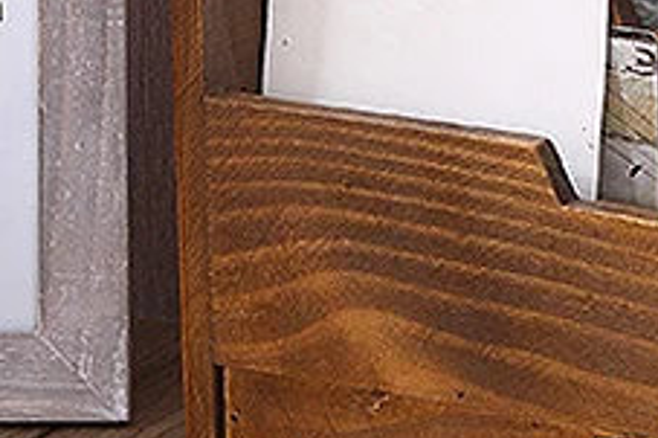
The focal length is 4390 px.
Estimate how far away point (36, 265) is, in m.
1.468
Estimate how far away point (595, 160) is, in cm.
135.5
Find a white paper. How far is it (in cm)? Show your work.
Location: (442, 42)
Edge pixels: (271, 4), (604, 79)
Apparent size = sqrt((604 - 271)**2 + (79 - 4)**2) = 341 px
Actual size ~ 10.7 cm
Distance = focal length * actual size / apparent size = 4390 * 10.7 / 341 = 137.8 cm
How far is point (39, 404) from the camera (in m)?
1.474
